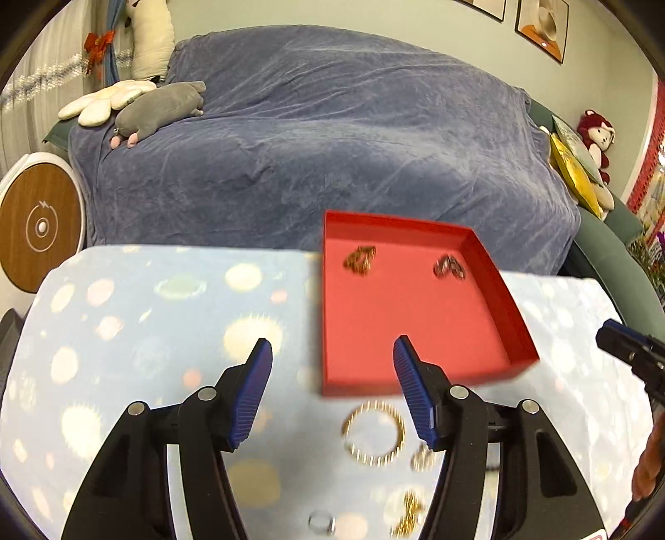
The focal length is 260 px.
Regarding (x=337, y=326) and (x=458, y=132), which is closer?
(x=337, y=326)

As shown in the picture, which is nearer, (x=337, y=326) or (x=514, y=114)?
(x=337, y=326)

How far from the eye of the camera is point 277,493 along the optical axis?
15.4 cm

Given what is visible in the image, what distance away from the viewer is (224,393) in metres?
0.07

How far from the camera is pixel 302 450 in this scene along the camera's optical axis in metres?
0.18

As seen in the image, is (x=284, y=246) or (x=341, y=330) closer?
(x=341, y=330)

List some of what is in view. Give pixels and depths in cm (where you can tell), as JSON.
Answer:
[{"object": "red tray", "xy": [513, 332], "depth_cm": 26.2}, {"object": "silvery bracelet", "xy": [449, 267]}, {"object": "blue-grey cover", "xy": [333, 137], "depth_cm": 72.5}, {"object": "gold beaded bracelet", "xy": [373, 434]}, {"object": "gold chain", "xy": [360, 261]}]

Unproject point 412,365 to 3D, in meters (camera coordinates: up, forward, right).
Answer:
(-0.033, 0.092, 0.030)

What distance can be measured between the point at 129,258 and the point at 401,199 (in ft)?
2.35

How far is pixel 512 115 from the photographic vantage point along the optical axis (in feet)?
3.14

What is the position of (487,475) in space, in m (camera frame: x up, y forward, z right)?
(-0.200, 0.168, 0.156)

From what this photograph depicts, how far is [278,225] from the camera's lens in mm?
787

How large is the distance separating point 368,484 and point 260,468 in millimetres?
93

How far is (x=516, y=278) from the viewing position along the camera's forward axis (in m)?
0.39

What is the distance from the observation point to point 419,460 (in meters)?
0.18

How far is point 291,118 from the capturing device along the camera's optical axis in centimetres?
87.0

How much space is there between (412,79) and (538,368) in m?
1.20

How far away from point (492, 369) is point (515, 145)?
1.31 meters
